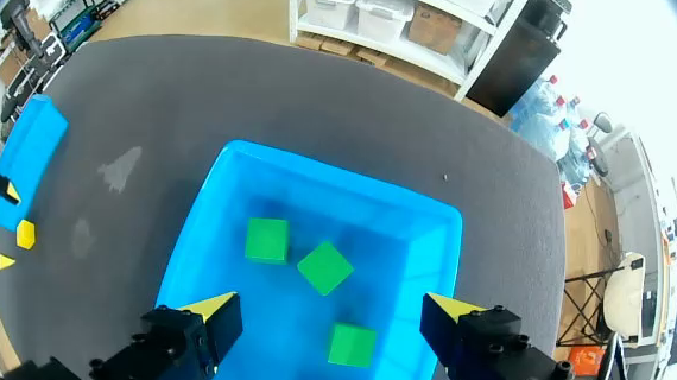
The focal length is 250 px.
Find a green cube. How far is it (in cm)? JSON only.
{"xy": [326, 267], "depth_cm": 16.8}
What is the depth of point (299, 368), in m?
0.169
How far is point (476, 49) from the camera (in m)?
1.129
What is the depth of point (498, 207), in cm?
24.6
